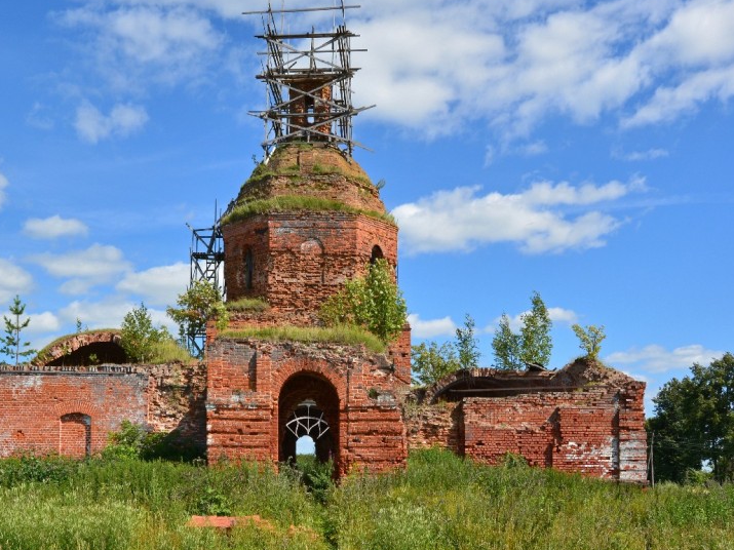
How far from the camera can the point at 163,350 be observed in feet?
66.4

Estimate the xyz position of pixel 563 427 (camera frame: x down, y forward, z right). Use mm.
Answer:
(3381, 18899, 4327)

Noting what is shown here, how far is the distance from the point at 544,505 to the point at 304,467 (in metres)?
5.86

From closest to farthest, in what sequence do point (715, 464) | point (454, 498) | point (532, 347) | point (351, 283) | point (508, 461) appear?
point (454, 498), point (508, 461), point (351, 283), point (532, 347), point (715, 464)

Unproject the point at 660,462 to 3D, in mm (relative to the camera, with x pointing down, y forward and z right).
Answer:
(9652, 44138, 15056)

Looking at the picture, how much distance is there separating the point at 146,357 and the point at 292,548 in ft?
39.5

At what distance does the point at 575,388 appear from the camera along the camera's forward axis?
63.9ft

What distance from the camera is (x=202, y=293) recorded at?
23.4 meters

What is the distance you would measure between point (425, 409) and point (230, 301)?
7.06m

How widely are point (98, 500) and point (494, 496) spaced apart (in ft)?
20.9

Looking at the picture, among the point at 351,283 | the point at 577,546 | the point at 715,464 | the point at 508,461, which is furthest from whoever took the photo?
the point at 715,464

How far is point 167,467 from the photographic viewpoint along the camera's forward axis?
1490 cm

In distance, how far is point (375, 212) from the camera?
24062 millimetres

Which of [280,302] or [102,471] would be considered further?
[280,302]

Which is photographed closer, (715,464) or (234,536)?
(234,536)

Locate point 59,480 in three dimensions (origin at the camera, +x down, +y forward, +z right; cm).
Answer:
(369, 1472, -552)

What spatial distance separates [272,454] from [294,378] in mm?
3097

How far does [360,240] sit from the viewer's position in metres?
23.3

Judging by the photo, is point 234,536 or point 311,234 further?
point 311,234

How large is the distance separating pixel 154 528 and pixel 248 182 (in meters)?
15.8

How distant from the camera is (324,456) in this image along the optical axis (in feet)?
76.6

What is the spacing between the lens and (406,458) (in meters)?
16.6

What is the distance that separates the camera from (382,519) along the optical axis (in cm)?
1013
